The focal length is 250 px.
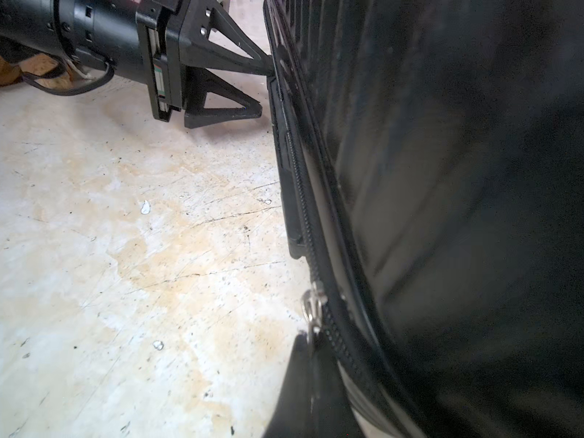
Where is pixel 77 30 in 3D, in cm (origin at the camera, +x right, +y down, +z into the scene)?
(-16.6, -13.7, 20.1)

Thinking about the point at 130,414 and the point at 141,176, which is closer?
the point at 130,414

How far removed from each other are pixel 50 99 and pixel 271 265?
0.39 meters

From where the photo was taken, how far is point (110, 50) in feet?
0.68

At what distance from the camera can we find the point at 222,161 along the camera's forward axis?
0.984 ft

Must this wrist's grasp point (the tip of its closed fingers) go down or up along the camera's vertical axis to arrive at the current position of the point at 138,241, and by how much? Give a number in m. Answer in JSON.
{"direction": "up", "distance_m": 0.031}

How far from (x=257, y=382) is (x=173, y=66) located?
0.777 ft

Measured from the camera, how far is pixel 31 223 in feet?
0.81

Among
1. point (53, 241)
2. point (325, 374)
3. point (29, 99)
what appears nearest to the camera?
point (325, 374)

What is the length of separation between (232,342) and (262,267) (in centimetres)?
6.1

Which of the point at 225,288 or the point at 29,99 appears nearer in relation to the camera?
the point at 225,288

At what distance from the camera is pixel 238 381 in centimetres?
17.4

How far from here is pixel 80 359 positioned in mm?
184

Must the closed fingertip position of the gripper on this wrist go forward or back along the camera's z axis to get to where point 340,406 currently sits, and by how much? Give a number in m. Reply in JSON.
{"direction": "back", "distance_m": 0.033}

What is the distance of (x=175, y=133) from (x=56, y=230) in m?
0.16

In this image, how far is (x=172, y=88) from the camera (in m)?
0.22

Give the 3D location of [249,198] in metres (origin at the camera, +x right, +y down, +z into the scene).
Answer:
(-0.045, -0.021, 0.269)

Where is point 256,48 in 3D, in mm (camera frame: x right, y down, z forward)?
(-33, -152, 237)

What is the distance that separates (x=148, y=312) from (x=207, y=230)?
0.261 feet

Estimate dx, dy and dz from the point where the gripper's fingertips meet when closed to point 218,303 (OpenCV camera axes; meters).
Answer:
(-0.066, 0.015, 0.109)

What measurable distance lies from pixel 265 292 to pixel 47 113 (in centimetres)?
37.4

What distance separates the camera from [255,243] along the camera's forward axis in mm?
238

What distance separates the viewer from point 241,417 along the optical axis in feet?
0.54

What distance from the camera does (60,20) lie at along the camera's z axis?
0.647 feet

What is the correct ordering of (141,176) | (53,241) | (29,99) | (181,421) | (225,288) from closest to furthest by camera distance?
1. (181,421)
2. (225,288)
3. (53,241)
4. (141,176)
5. (29,99)

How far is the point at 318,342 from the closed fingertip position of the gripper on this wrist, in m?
0.01

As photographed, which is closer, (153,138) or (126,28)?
(126,28)
